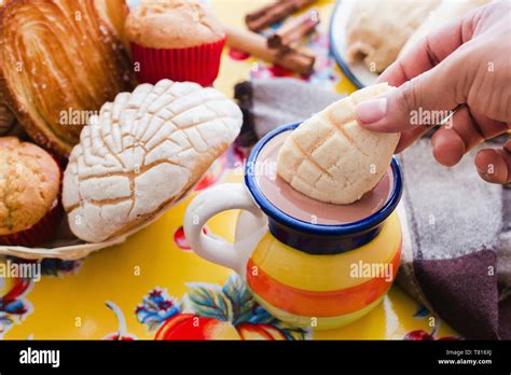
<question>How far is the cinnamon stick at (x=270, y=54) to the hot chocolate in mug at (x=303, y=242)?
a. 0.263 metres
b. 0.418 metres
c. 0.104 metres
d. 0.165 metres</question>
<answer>a</answer>
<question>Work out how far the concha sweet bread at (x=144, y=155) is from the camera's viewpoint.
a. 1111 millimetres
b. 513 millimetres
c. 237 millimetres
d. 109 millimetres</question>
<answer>b</answer>
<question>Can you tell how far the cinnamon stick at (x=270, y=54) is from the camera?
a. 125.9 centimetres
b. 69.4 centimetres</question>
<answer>b</answer>
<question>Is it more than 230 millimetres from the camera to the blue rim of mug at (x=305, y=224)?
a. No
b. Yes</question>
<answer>b</answer>
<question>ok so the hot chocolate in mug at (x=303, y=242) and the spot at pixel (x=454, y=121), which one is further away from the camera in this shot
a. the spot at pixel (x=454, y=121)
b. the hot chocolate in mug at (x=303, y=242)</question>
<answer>a</answer>
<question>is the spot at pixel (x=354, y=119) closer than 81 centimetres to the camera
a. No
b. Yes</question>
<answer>b</answer>
